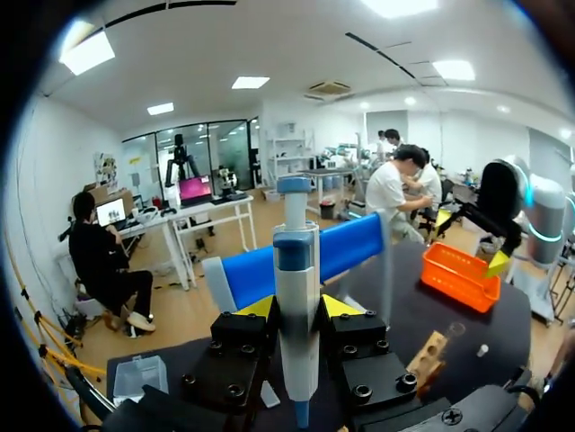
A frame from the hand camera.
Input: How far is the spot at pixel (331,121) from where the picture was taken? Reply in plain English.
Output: The camera is separated from the spot at pixel (331,121) by 5.20m.
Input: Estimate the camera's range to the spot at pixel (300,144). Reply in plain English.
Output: Relative to the camera, the spot at pixel (300,144) sits at a depth of 4.89m.
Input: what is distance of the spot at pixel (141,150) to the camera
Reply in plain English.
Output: In this image, the depth of the spot at pixel (141,150) is roughly 3.70m.
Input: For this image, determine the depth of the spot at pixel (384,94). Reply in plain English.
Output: In this image, the depth of the spot at pixel (384,94) is roughly 3.09m.
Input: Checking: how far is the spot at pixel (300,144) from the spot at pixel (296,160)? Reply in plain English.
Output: The distance separating the spot at pixel (300,144) and the spot at pixel (296,160) is roughly 0.51m.
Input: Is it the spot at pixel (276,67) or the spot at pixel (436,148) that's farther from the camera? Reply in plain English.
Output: Between the spot at pixel (276,67) and the spot at pixel (436,148), the more distant from the lens is the spot at pixel (436,148).
